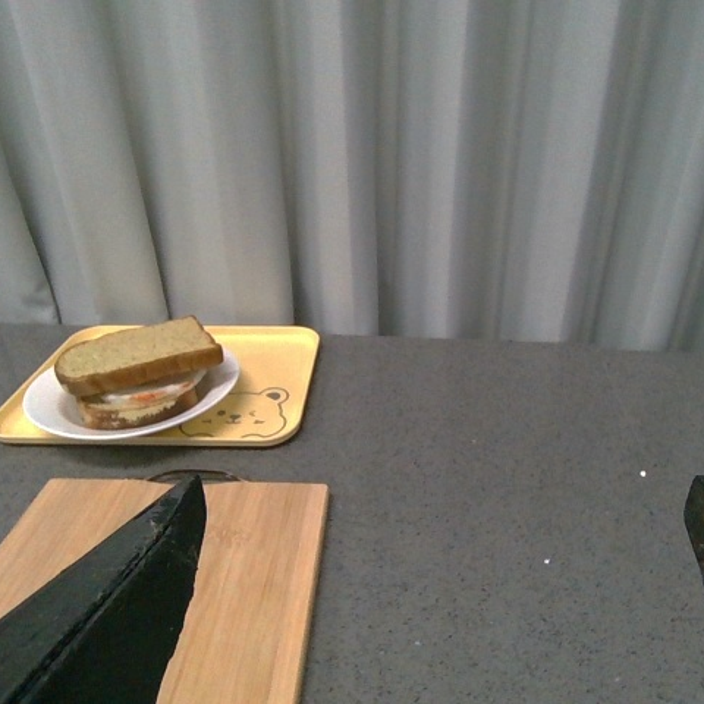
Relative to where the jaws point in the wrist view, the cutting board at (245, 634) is 26 cm down.
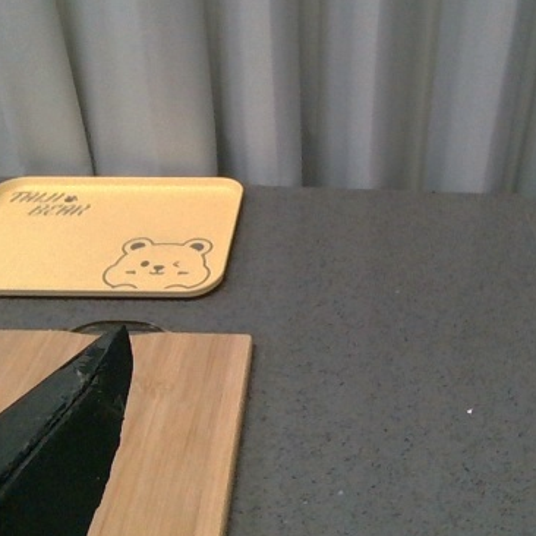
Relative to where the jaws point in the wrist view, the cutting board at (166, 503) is 26 cm down.
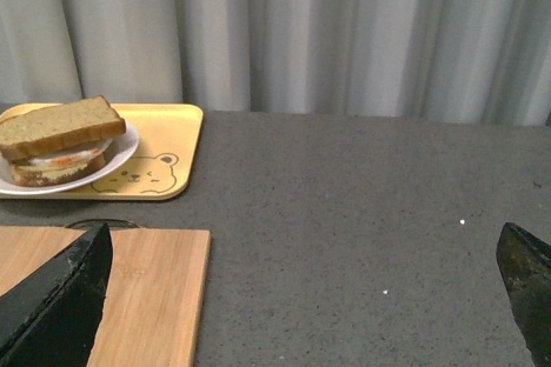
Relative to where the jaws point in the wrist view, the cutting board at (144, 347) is 26 cm down.
